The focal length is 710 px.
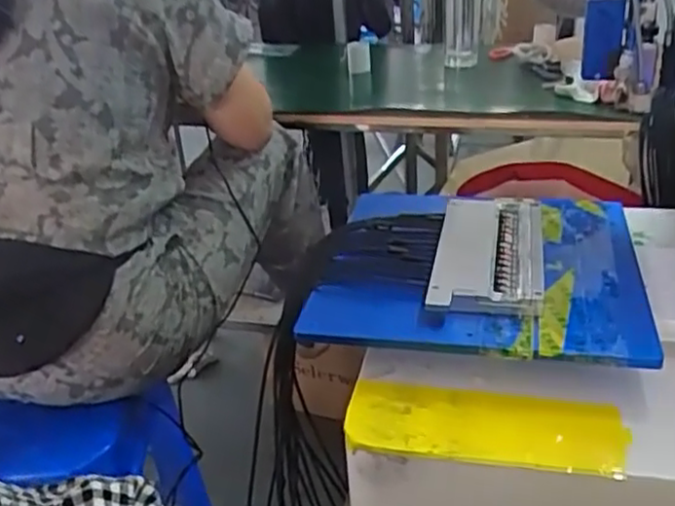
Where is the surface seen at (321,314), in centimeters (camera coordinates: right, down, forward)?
(-1.4, 5.5, 62.9)

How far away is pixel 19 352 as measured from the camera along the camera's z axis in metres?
0.825

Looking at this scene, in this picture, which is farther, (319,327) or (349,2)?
(349,2)

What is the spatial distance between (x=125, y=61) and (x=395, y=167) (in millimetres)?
1971

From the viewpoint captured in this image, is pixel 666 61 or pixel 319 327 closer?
pixel 319 327

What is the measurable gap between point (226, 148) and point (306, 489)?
50.9 cm

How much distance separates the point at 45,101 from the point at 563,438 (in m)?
0.660

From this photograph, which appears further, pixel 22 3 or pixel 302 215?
pixel 302 215

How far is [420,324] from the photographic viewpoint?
60.9cm

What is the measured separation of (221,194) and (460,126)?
15.92 inches

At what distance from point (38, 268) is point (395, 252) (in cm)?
41.6

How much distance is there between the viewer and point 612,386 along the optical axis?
0.562 m

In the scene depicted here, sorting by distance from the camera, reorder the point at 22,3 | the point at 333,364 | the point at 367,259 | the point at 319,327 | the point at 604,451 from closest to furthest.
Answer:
1. the point at 604,451
2. the point at 319,327
3. the point at 367,259
4. the point at 22,3
5. the point at 333,364

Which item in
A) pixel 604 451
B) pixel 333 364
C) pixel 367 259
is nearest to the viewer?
pixel 604 451

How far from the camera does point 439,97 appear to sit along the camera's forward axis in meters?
1.356

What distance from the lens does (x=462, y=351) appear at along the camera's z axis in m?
0.580

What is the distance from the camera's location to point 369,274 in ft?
2.250

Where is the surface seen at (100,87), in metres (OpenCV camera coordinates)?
(-0.275, -0.193, 0.830)

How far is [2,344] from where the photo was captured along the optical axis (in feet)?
2.703

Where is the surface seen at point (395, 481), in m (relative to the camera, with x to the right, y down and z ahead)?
(0.046, 0.180, 0.555)

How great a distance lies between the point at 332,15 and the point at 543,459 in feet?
4.759

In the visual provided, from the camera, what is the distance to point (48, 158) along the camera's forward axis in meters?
0.816

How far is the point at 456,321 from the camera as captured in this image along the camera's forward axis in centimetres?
61.0
